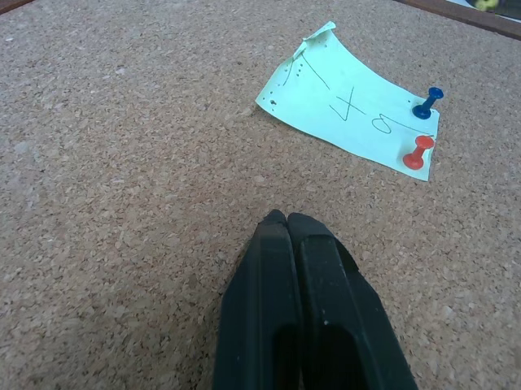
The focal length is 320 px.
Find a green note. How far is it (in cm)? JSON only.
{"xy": [351, 102], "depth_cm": 14.6}
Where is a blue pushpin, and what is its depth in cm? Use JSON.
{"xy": [425, 104], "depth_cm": 14.3}
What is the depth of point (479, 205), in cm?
12.1
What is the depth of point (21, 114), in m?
0.125
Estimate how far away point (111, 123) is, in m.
0.126
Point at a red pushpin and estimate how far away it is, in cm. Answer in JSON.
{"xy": [418, 153], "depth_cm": 12.6}
